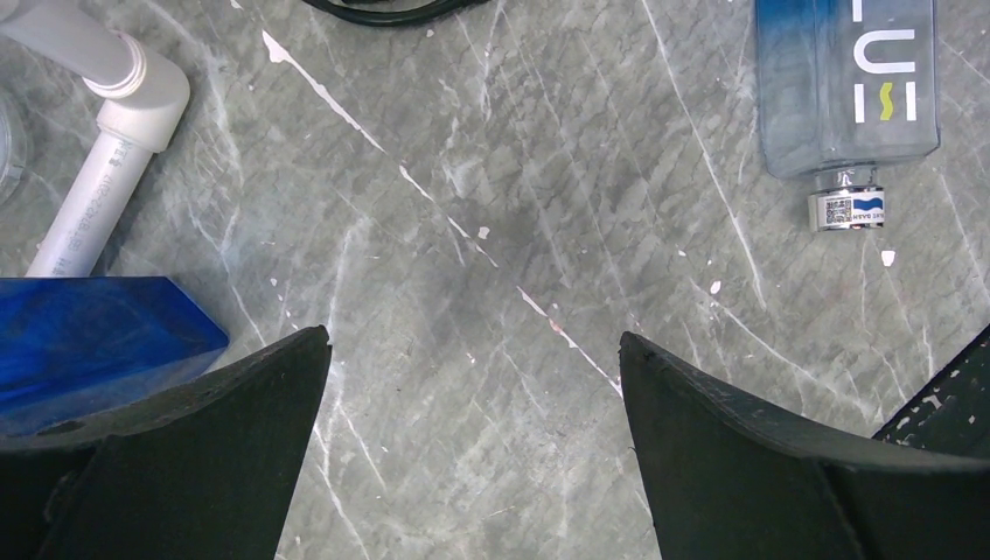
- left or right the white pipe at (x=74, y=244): left
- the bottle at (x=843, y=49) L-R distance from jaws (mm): 172 to the right
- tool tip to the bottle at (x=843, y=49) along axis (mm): 158
